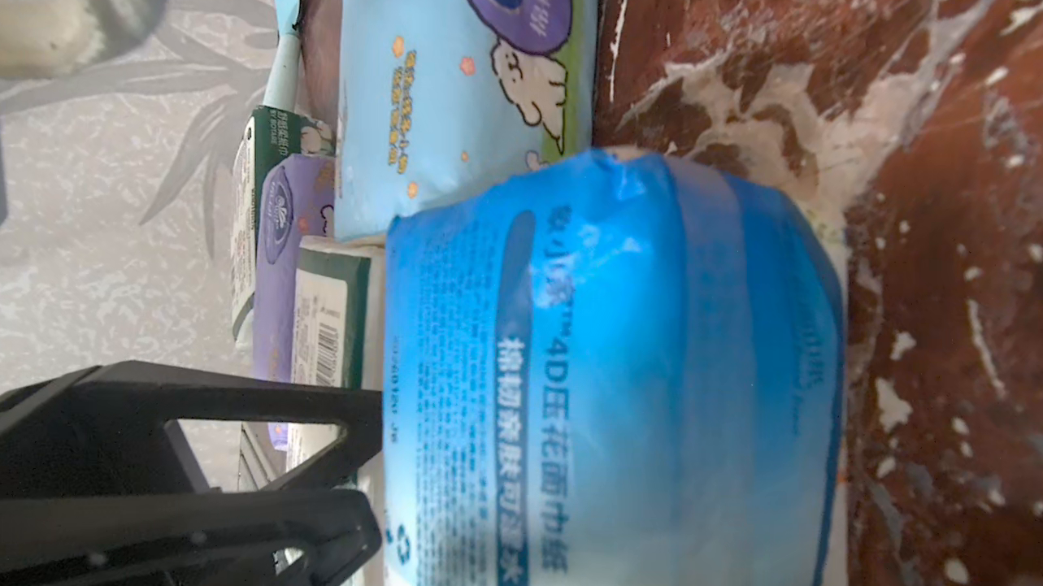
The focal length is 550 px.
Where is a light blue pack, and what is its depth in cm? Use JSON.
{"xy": [614, 335], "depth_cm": 7.9}
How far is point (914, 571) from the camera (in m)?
0.11
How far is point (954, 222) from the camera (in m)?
0.10
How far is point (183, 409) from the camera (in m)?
0.15
